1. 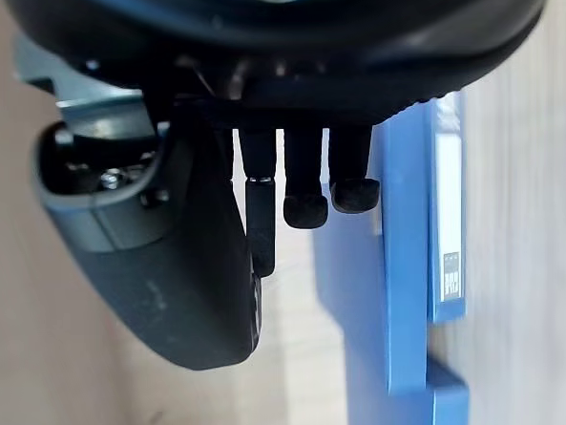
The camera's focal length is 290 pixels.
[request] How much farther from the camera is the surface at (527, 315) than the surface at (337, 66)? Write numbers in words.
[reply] Twelve centimetres.
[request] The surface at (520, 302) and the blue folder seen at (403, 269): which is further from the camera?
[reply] The blue folder seen at (403, 269).
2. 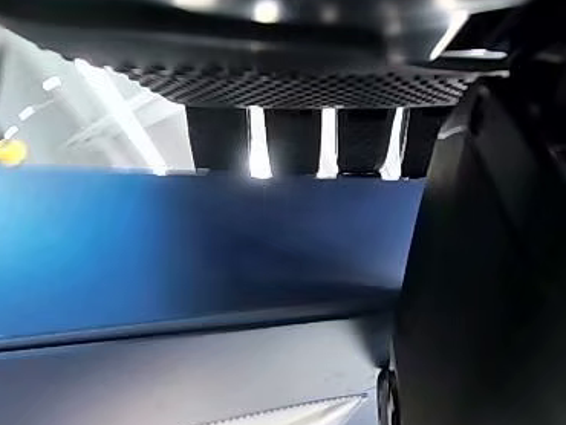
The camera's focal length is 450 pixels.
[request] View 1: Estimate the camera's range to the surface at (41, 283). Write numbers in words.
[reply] Thirty-two centimetres.
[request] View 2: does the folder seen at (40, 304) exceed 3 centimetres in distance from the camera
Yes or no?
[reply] Yes.
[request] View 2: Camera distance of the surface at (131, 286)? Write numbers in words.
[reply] Eight centimetres.
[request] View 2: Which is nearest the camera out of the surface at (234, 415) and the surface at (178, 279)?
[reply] The surface at (178, 279).
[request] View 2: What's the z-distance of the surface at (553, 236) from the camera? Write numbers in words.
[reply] Four centimetres.
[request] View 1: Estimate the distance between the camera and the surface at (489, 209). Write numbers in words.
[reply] Nineteen centimetres.
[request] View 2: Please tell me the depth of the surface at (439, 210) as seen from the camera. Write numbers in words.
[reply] Six centimetres.
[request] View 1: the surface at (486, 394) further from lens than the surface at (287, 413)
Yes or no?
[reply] No.
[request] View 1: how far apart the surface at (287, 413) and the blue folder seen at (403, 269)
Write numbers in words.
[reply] Thirty-six centimetres.
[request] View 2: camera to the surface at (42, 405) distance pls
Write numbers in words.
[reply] Eight centimetres.
